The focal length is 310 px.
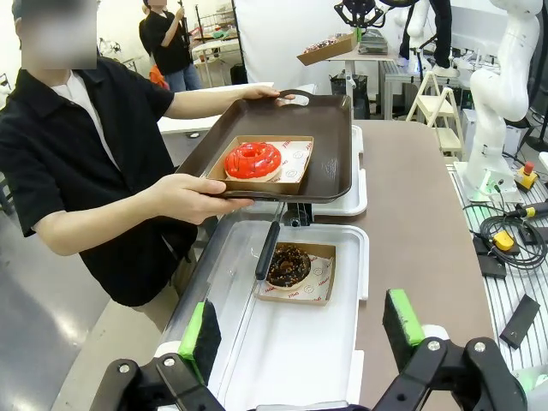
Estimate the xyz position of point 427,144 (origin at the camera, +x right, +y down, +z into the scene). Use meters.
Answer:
(0.496, -0.210, 0.900)

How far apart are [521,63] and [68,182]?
1119 millimetres

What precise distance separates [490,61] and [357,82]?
3.577 ft

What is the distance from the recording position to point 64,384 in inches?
47.56

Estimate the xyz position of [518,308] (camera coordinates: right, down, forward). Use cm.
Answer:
(59.5, 24.0, 55.6)

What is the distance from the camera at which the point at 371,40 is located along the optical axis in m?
1.936

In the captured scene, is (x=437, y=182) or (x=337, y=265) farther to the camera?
(x=437, y=182)

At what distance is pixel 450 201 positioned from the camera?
0.689m

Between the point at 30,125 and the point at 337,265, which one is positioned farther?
the point at 337,265

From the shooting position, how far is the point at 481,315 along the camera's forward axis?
0.453m

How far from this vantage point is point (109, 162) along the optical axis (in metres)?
0.531

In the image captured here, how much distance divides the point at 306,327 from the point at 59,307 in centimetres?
190.4

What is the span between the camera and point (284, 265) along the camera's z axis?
581mm

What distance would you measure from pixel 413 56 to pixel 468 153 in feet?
2.782

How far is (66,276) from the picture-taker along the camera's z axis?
1.849m

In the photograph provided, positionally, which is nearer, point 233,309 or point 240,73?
point 233,309

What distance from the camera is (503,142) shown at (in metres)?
0.777

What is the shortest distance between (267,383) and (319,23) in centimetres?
289.9

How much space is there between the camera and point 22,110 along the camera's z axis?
1.269ft

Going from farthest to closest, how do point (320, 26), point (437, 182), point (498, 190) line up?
1. point (320, 26)
2. point (498, 190)
3. point (437, 182)

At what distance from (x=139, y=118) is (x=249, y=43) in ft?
8.348

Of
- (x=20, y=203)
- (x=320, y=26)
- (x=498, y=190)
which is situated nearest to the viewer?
(x=20, y=203)

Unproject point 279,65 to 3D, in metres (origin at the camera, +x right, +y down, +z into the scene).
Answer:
(0.062, -1.423, 2.849)
